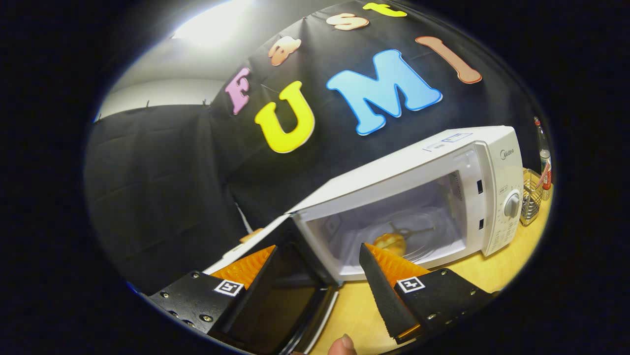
- Quick one: the spot at pixel (278,121) or the spot at pixel (431,84), which is farther out from the camera?
- The spot at pixel (278,121)
- Which object, the spot at pixel (254,215) or the spot at pixel (393,268), has more distance to the camera?
- The spot at pixel (254,215)
- What distance is the spot at pixel (222,89) from the camera at in mm?
- 851 mm
- Is the spot at pixel (264,224) at less than 2000 mm from the camera?
- Yes
- Based on this photo, what's the distance between the spot at pixel (278,121) and the spot at pixel (254,215) in mm?
- 616 mm
- depth from camera for the spot at pixel (231,121)
Answer in mm.
- 827 mm
- What is the direct line distance between the spot at pixel (264,224) and the spot at pixel (431,84) in mm?
- 1080 mm
